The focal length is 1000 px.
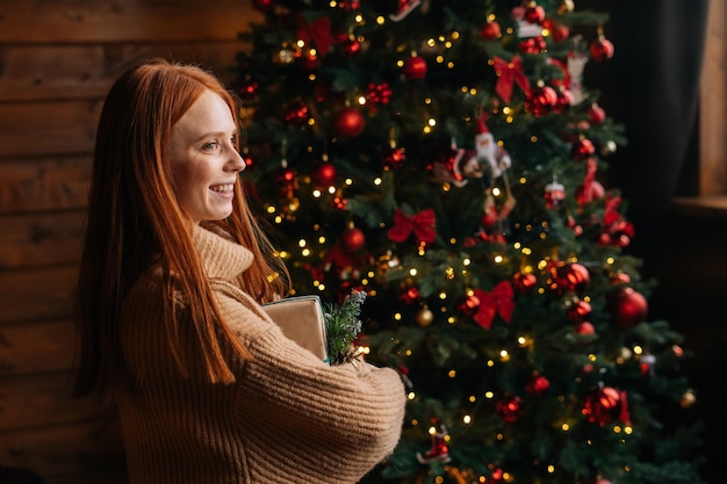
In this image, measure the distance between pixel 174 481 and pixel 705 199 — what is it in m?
2.57

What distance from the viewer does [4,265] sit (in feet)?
10.4

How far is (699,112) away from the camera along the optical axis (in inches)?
140

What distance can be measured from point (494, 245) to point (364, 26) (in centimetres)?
69

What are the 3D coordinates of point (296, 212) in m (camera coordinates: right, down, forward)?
(-0.19, -0.08, 2.79)

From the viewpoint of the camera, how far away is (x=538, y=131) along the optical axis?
2906 mm

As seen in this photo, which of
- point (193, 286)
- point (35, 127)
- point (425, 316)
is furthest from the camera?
point (35, 127)

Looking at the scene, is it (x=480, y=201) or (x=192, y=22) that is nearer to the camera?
(x=480, y=201)

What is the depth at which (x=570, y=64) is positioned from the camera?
333cm

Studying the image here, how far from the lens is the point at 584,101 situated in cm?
296

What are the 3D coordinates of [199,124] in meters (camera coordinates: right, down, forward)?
(-0.26, -0.18, 1.58)

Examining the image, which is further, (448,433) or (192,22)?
(192,22)

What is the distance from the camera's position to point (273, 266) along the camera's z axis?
265 cm

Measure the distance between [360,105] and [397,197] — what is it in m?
0.28

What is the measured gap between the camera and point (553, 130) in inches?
114

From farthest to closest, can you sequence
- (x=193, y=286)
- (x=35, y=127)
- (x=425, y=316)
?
(x=35, y=127) → (x=425, y=316) → (x=193, y=286)

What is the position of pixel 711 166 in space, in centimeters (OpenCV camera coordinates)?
(125, -27, 360)

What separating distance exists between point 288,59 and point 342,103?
20 centimetres

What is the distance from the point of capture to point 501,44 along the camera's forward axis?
2.77 metres

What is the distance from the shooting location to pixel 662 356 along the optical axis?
321cm

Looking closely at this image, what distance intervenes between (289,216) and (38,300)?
96 cm

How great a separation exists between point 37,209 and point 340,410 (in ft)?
6.46

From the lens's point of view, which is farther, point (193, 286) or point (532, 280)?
point (532, 280)
